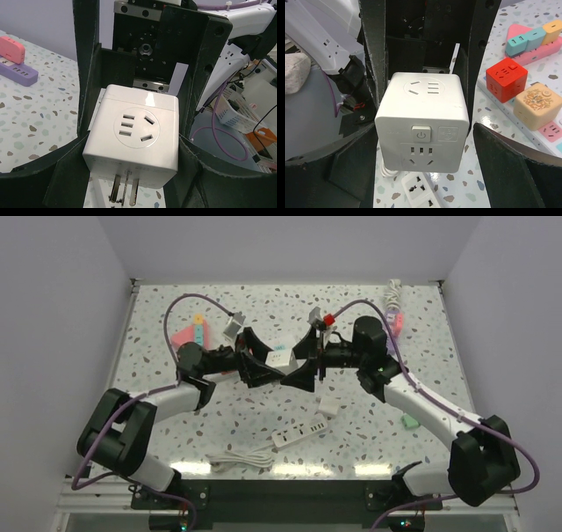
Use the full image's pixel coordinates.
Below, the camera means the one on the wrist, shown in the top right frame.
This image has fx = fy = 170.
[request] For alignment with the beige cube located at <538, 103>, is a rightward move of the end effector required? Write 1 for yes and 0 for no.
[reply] 1
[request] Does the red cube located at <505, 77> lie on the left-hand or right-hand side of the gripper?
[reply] right
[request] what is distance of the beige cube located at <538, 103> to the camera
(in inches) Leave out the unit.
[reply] 11.2
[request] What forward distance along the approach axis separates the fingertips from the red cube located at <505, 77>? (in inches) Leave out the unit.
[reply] 6.9
